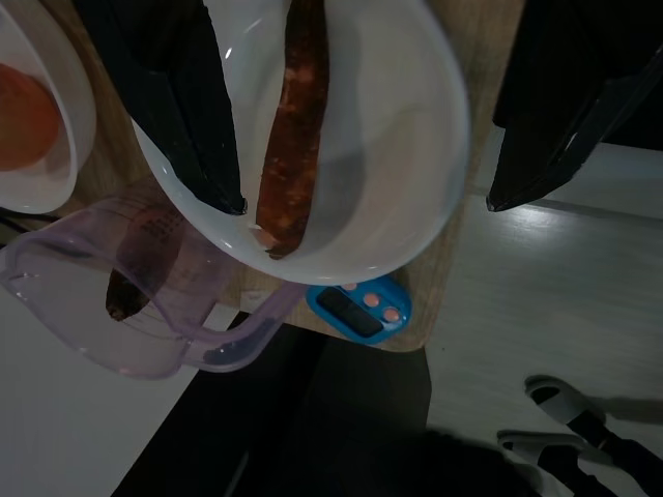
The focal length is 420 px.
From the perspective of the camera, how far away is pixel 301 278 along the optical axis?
9.86 inches

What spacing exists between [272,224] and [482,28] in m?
0.14

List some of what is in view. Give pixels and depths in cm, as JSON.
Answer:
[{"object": "sausage", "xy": [291, 124], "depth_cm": 19.9}, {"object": "plate", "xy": [399, 124], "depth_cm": 21.6}]

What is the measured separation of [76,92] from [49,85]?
0.01 meters

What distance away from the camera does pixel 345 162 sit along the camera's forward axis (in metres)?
0.24

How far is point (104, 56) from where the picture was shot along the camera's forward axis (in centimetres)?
6.2

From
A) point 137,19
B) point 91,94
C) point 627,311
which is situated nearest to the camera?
point 137,19

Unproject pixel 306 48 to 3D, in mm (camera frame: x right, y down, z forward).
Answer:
(-12, -89, 191)

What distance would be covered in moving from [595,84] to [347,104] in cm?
17.1

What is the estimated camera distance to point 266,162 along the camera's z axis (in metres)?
0.21

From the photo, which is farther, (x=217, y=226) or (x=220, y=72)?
(x=217, y=226)

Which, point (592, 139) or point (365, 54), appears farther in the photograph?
point (365, 54)

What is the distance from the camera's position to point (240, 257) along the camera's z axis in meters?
0.25

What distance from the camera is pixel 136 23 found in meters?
0.06

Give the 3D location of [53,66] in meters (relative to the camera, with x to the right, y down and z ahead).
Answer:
(-0.171, -0.109, 0.257)

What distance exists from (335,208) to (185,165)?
0.17 metres

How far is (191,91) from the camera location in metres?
0.07

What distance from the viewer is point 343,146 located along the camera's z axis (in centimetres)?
24.2
